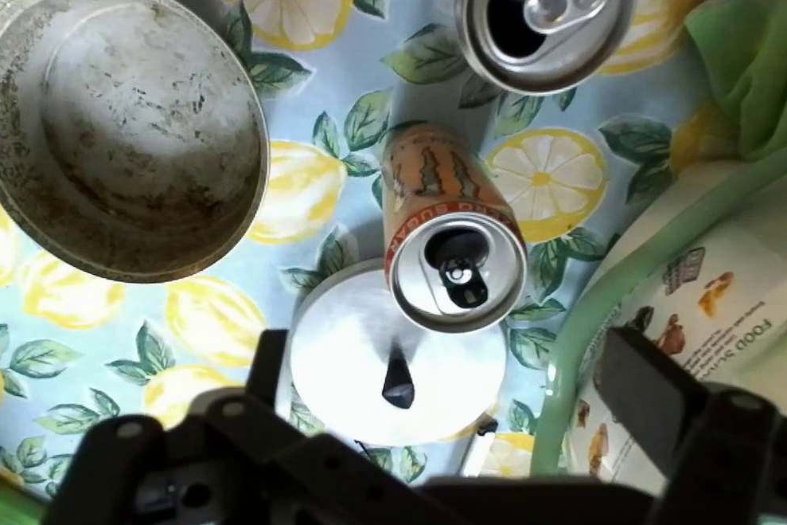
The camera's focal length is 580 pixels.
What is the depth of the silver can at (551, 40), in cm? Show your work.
Real span ≈ 5.3 cm
Endpoints: (461, 40), (621, 40)
Span in the image = 621 - 461 = 160 px
Distance from the camera = focal length · real span / span in the image = 580 · 5.3 / 160 = 19.2 cm
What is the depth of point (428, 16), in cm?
32.7
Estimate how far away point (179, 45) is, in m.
0.34
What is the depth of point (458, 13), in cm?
19.5
